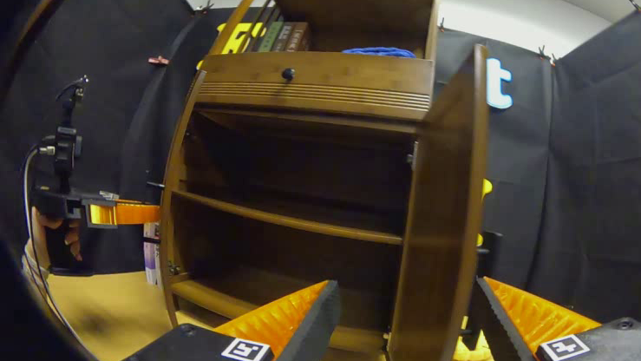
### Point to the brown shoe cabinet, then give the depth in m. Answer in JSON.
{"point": [316, 85], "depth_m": 0.529}

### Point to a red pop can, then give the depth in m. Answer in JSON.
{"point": null, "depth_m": null}

